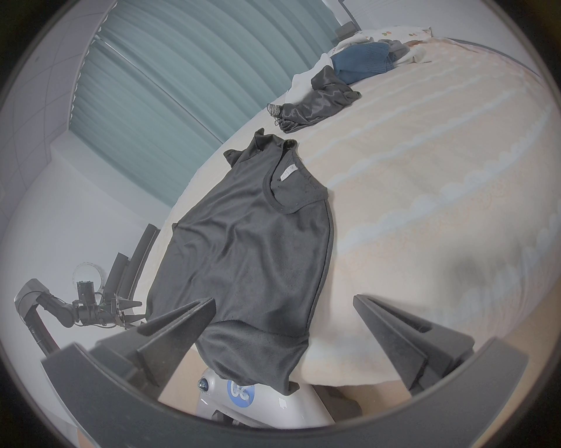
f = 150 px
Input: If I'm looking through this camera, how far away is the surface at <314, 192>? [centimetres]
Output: 17.1
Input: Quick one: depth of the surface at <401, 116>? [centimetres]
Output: 14.5
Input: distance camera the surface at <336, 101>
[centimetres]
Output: 23.5
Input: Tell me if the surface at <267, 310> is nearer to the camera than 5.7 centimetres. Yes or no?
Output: no
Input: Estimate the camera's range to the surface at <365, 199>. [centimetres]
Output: 12.8
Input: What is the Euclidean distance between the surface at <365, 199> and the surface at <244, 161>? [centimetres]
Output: 34.9
